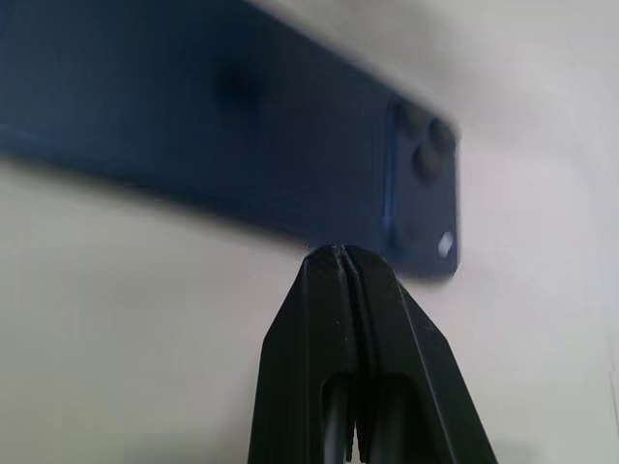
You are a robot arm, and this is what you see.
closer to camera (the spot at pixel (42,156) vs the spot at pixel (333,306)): the spot at pixel (333,306)
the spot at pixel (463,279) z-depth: 0.176 m
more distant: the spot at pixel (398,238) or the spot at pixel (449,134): the spot at pixel (449,134)
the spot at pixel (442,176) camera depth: 0.173 m
